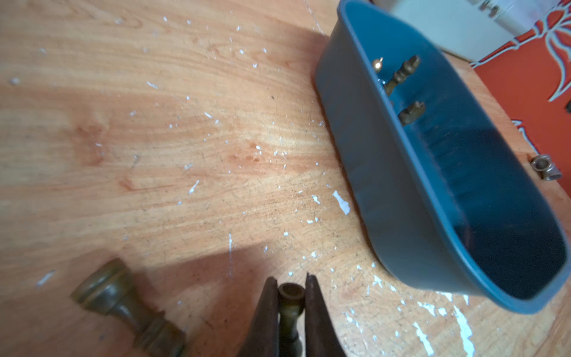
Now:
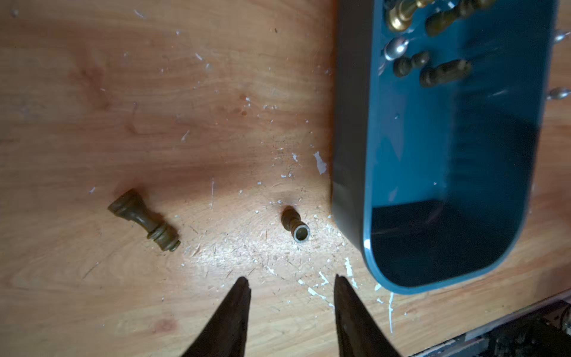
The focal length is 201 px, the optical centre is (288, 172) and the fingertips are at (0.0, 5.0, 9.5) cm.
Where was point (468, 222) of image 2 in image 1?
[505, 231]
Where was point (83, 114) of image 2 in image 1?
[64, 172]
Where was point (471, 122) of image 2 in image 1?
[446, 147]
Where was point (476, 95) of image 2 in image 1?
[436, 128]
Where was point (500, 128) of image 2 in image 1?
[471, 141]
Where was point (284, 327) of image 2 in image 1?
out of view
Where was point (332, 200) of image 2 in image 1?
[371, 242]
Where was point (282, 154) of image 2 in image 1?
[302, 197]
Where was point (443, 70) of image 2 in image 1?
[406, 113]
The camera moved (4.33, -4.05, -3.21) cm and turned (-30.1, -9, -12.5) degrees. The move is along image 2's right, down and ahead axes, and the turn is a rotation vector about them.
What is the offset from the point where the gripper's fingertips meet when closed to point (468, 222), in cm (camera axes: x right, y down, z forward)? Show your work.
Match in image 1: (505, 231)
Lens distortion: small
With the camera's turn undone = (505, 231) rotated by (30.1, 9, 12.5) degrees = (554, 180)
Parallax in x = 554 − 468 = 86 px
Pixels from centre = 554 − 288 = 266 px
Depth = (focal length × move right − pixels from centre × move ahead) ÷ parallax = (201 × 4.33 − 266 × (-3.21)) ÷ 86 = (870.33 − (-853.86)) ÷ 86 = 1724.19 ÷ 86 = 20.0 cm
Right of the camera ≈ 18.0 cm
Down from the camera ≈ 4.6 cm
From the fingertips = (right, down, depth) − fingertips = (18.0, 4.6, 20.0) − (0.0, 5.0, 9.5) = (18.0, -0.4, 10.5) cm
Between the fingers? no
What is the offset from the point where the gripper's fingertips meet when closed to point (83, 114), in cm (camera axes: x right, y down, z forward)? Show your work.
Match in image 1: (64, 172)
Lens distortion: small
With the camera's turn undone = (64, 172) rotated by (30.1, 9, 12.5) degrees = (105, 14)
Parallax in y = 14 − 114 = -100 px
Pixels from centre = 14 − 172 = -158 px
Depth = (focal length × move down − pixels from centre × move ahead) ÷ parallax = (201 × (-4.05) − (-158) × (-3.21)) ÷ (-100) = (-814.05 − 507.18) ÷ (-100) = -1321.23 ÷ (-100) = 13.2 cm
Right of the camera ≈ -13.6 cm
Down from the camera ≈ -3.6 cm
From the fingertips = (right, down, depth) − fingertips = (-13.6, -3.6, 13.2) − (0.0, 5.0, 9.5) = (-13.6, -8.6, 3.7) cm
Between the fingers? no
